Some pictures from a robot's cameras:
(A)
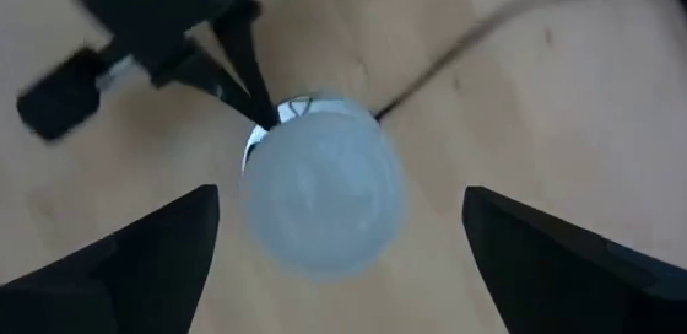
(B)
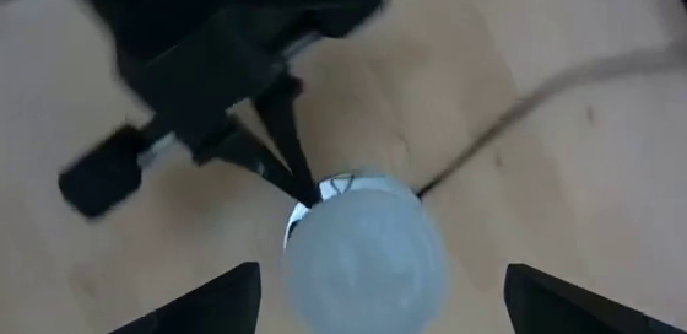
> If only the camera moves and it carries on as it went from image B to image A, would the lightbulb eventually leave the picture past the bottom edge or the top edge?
The top edge
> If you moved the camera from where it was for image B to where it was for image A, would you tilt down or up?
Down
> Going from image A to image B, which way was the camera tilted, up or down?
Up
